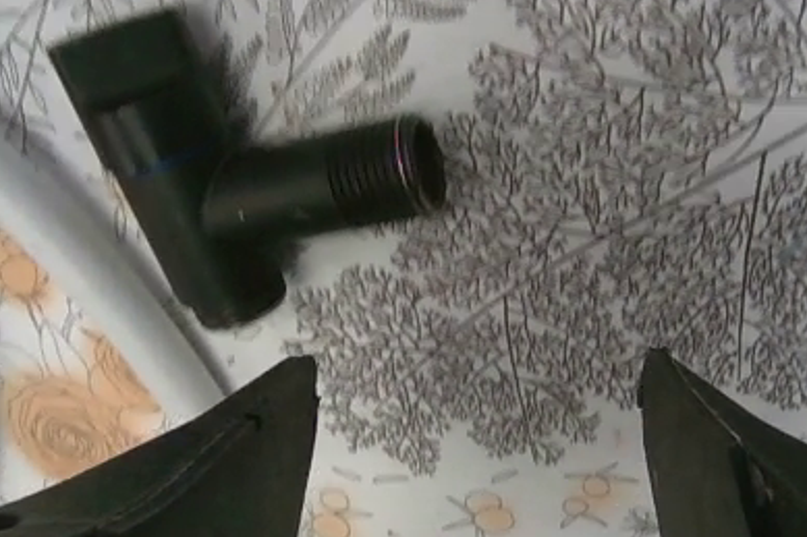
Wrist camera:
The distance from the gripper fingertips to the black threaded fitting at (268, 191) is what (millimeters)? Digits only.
53
